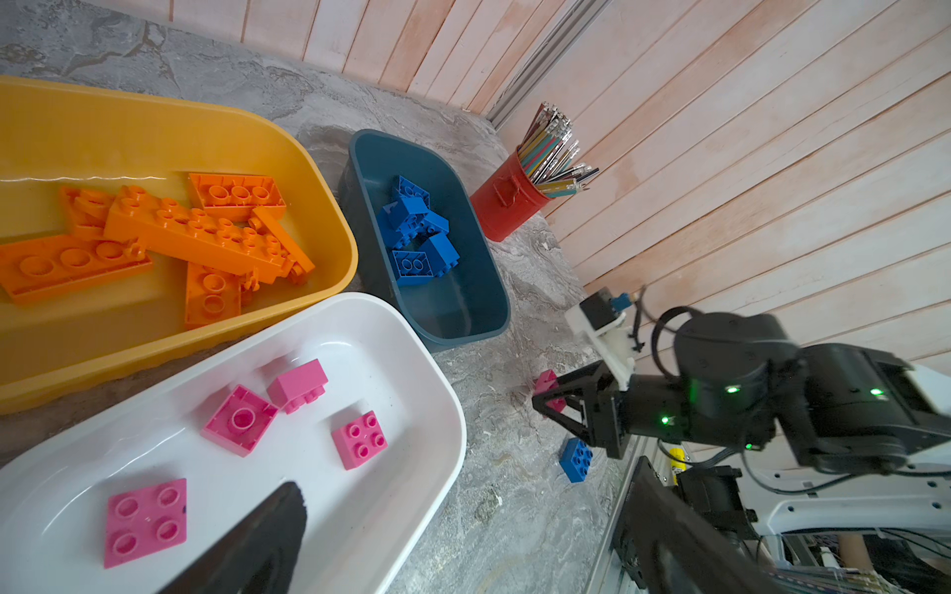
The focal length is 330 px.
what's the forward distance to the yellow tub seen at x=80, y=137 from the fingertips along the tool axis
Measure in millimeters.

181 mm

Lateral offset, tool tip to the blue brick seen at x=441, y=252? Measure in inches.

1.0 in to the left

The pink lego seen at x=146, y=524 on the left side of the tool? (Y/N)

Y

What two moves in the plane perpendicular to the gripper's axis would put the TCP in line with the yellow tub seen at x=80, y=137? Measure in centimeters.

24.8 cm to the left; 8.3 cm up

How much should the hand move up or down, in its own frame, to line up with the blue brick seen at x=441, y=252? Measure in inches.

1.7 in down

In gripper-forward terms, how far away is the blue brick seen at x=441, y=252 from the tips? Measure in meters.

0.334 m

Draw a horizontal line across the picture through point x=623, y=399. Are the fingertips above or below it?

below

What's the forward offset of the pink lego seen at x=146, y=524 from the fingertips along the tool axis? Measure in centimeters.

5.0 cm

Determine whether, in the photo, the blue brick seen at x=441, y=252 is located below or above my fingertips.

above

